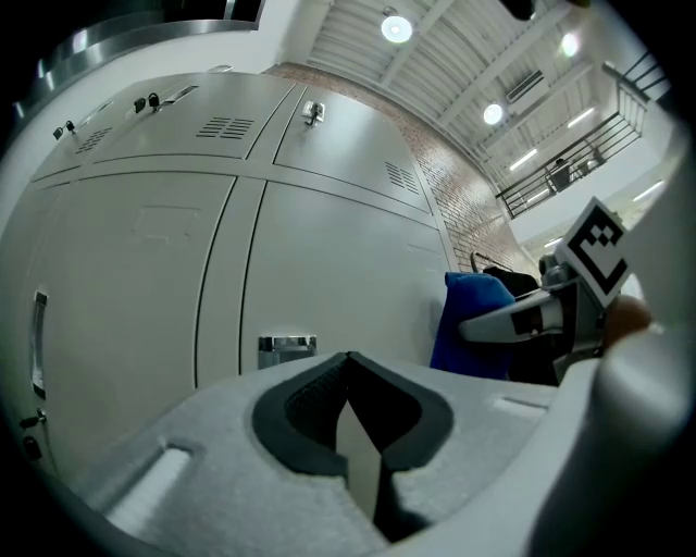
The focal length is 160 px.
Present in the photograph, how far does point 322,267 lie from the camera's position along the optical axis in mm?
142

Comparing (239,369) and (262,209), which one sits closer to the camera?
(239,369)

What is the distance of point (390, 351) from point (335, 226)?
0.439 feet

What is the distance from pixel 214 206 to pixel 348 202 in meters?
0.138

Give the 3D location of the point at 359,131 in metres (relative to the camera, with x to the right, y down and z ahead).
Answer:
(0.023, -0.297, 0.270)

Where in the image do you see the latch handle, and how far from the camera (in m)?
[286,350], 0.108 m

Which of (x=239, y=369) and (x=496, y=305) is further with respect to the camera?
(x=496, y=305)

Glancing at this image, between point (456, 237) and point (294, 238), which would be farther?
point (456, 237)

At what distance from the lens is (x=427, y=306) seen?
182 millimetres

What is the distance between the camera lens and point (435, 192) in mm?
1292

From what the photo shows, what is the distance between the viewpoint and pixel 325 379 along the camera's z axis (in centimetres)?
7.8

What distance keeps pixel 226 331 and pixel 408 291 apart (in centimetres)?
17.3

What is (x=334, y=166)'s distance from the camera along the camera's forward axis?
0.641 feet

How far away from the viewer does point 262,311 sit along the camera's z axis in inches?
4.34

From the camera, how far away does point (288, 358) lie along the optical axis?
0.107 meters

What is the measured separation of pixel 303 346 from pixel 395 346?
0.086 m

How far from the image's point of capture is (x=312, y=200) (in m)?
0.161

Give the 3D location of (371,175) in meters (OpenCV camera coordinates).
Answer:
(0.035, -0.152, 0.223)
